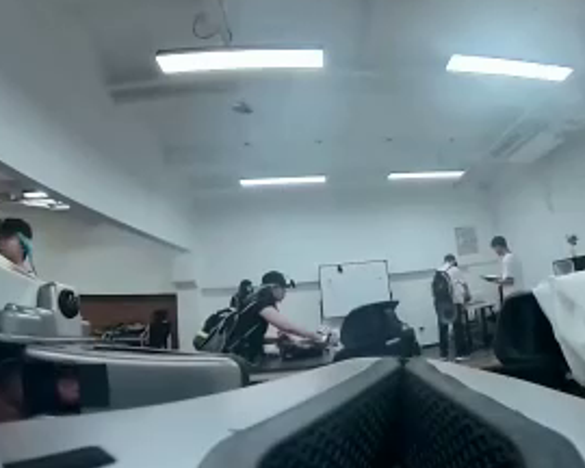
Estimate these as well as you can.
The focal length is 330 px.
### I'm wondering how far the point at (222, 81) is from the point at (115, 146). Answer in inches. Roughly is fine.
That's roughly 71 in.

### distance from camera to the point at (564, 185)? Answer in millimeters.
About 3725 mm from the camera.

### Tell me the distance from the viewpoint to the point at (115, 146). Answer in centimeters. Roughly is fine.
That's 454 cm.

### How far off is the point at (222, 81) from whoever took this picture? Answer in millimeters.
I'd say 3954 mm.

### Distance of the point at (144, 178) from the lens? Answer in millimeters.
5214 mm or so.

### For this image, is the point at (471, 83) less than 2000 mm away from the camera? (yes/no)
no

